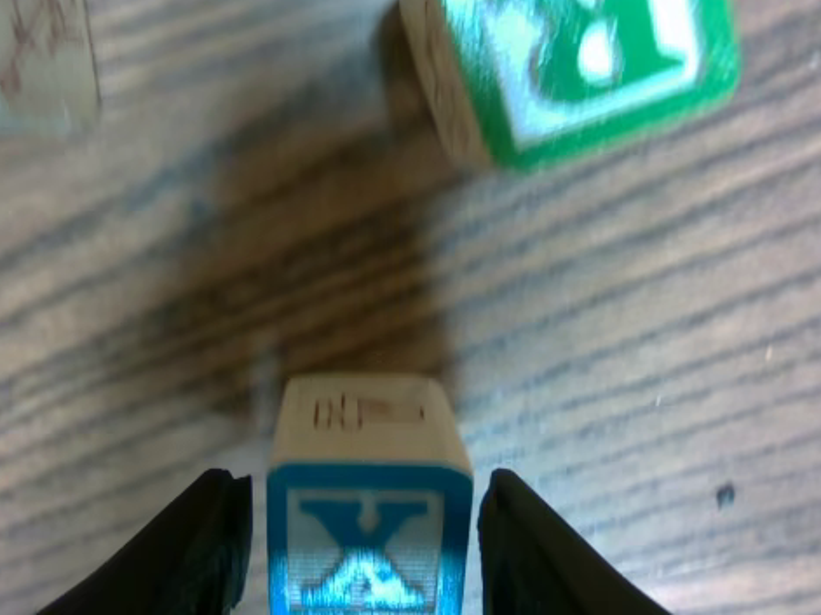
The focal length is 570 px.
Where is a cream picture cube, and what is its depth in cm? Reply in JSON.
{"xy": [368, 485], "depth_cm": 8.1}
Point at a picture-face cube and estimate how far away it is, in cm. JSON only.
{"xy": [562, 67], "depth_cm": 6.3}
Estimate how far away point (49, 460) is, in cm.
11.4
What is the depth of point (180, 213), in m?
0.099
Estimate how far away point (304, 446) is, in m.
0.084
